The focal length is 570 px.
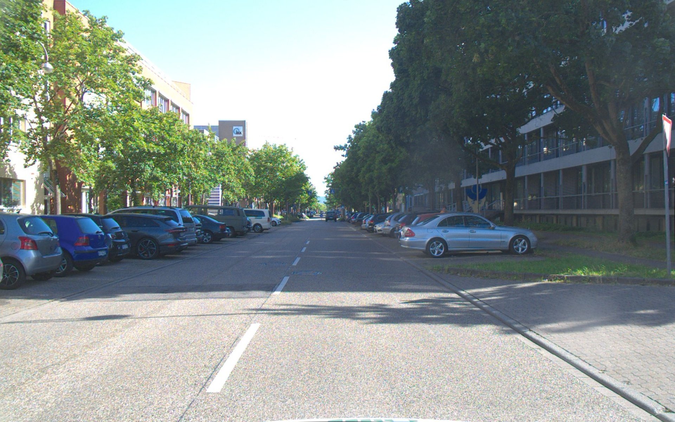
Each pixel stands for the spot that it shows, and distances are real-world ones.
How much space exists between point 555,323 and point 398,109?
20.8m

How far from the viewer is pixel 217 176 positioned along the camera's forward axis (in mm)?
57532

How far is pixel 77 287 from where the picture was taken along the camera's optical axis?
39.8ft

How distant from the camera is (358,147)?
5688cm

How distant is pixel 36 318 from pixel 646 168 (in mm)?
31504

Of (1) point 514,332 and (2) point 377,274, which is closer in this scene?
(1) point 514,332

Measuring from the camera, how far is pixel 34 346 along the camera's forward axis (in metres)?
6.63

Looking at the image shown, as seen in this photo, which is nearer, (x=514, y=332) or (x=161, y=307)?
(x=514, y=332)

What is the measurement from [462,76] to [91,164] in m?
20.8

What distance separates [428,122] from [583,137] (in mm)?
7503

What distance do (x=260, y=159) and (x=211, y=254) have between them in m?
56.6

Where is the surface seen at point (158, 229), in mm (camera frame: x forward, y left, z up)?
(19139, 6232, -698)

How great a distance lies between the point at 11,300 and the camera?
10293 millimetres

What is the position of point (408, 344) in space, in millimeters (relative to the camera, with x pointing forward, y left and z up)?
(6762, -780, -1553)

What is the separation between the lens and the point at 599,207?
37.0m

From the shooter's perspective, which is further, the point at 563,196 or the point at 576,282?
the point at 563,196

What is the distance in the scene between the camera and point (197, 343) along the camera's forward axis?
267 inches

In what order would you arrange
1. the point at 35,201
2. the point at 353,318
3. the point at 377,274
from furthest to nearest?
1. the point at 35,201
2. the point at 377,274
3. the point at 353,318

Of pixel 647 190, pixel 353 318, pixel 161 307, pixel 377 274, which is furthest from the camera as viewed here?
pixel 647 190

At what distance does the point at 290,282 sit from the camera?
41.4 feet

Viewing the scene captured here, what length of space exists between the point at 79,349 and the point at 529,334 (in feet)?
18.2

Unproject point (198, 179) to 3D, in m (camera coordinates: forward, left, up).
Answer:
(46.48, 11.85, 2.21)

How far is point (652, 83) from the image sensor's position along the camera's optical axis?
1424cm
